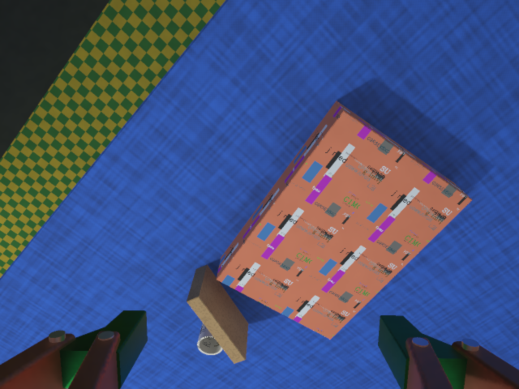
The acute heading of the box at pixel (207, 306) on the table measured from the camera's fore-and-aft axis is 31°.
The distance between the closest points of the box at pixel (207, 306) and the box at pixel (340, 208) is 0.8 inches.
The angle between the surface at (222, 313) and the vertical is 0°.
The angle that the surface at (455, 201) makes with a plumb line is 90°.
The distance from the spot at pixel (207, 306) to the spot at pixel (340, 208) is 7.1 inches.
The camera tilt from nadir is 26°.
